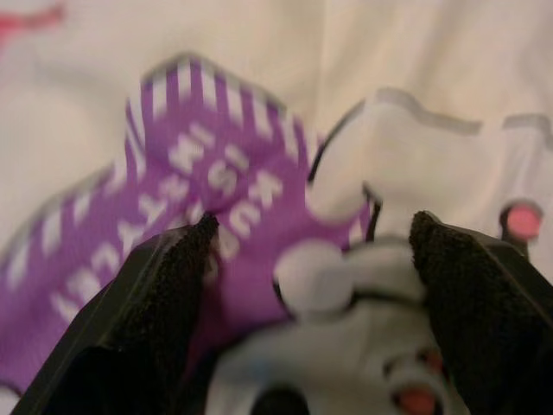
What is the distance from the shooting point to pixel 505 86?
11.9 centimetres

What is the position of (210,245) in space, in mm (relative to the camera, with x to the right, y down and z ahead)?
(-19, 12, 100)

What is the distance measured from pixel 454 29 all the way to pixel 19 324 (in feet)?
0.534

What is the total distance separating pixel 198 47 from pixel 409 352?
11.4 cm

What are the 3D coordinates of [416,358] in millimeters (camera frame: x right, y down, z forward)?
(38, 42, 93)

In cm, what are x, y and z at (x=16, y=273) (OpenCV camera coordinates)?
(-6.5, 1.8, 8.6)

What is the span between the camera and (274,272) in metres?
0.098

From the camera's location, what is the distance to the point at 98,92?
112 millimetres

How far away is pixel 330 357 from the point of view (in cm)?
9.3

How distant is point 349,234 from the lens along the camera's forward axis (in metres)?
0.102

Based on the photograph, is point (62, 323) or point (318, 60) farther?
point (318, 60)

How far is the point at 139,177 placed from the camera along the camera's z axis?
0.329 ft

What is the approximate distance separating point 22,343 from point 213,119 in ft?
0.247

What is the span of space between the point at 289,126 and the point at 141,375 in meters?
0.075

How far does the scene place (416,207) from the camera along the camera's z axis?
4.23 inches

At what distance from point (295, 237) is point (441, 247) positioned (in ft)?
0.126

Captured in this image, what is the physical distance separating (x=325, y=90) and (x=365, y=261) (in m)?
0.057

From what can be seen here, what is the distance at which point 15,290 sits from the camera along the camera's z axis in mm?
85

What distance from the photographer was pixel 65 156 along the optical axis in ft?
0.345
